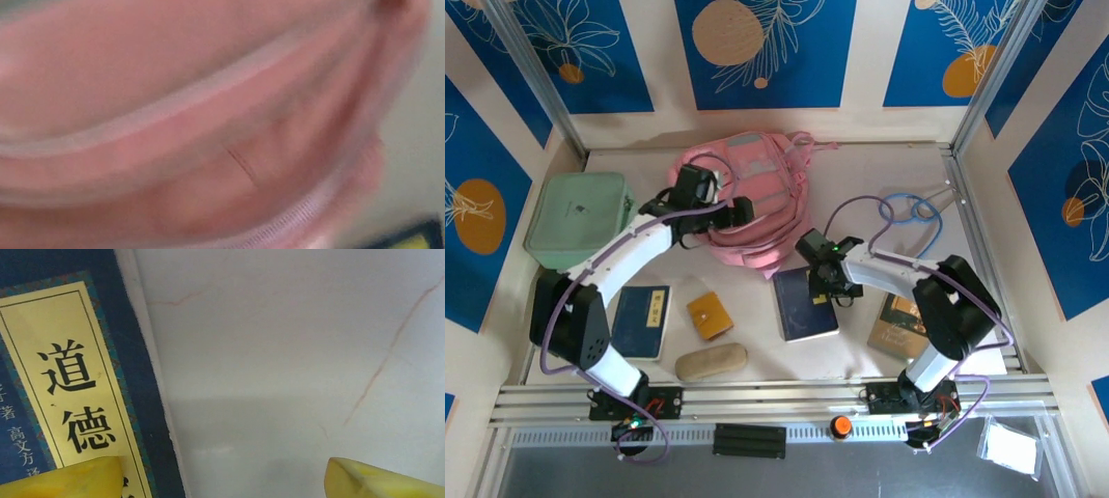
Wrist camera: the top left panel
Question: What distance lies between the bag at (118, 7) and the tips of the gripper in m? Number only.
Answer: 0.099

